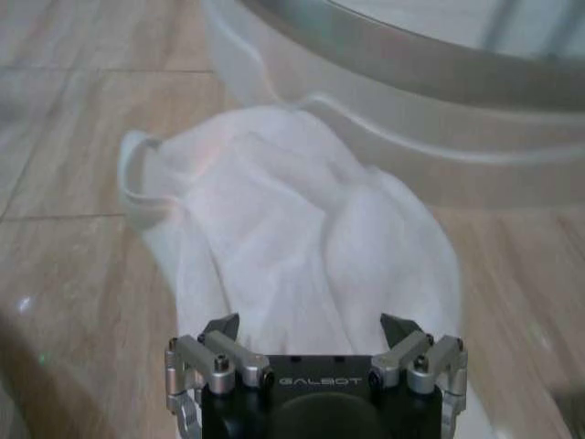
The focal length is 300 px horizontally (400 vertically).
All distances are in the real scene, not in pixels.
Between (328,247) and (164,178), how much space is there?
0.664 feet

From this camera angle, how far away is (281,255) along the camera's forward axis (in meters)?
0.28

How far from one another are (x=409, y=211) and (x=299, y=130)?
14.5 cm

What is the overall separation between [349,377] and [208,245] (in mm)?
200

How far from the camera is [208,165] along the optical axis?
1.148 ft

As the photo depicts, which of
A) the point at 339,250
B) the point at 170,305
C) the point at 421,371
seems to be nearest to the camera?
the point at 421,371

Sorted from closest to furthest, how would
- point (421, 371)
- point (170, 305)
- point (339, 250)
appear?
point (421, 371), point (339, 250), point (170, 305)

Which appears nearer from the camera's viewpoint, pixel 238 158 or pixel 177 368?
pixel 177 368

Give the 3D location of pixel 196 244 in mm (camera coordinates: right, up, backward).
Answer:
(-97, -15, -288)

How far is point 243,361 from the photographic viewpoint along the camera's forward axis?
127 mm

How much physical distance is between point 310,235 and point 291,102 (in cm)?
28.7

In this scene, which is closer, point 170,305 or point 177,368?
point 177,368

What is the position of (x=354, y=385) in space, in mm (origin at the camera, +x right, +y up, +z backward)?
(24, -51, -125)

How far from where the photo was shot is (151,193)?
0.33m

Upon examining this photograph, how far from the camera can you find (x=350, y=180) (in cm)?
32.7

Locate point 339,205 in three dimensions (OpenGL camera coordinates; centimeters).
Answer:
(4.3, 1.4, -30.0)

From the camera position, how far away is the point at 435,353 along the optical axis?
0.14 m

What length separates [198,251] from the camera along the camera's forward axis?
0.935ft

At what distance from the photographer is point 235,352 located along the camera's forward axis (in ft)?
0.44

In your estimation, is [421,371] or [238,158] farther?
[238,158]

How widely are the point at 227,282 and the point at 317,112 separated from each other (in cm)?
30.6

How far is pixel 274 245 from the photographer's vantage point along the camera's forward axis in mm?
283

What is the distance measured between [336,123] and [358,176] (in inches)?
7.14
